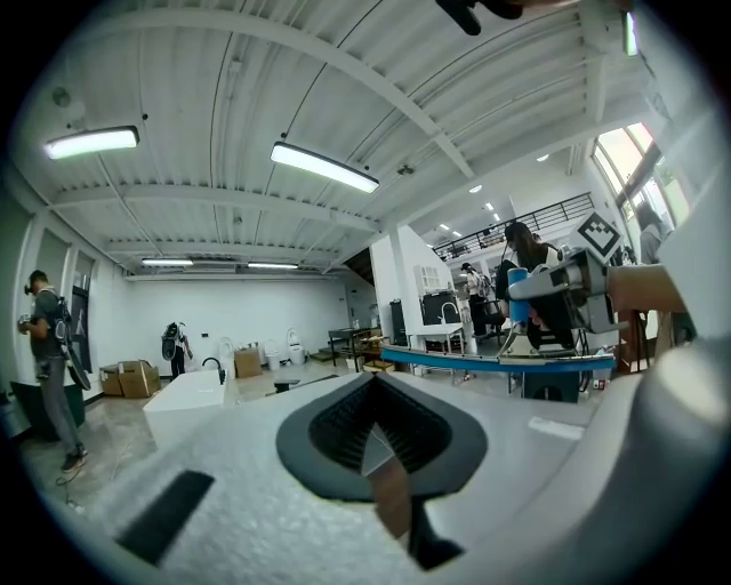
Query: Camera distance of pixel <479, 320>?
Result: 113.1 in
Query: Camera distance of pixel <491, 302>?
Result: 112.5 in
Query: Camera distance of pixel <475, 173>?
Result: 75.7 in
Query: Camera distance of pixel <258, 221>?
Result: 105.1 in
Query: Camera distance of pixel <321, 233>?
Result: 143.6 in
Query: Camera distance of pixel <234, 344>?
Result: 153.9 in
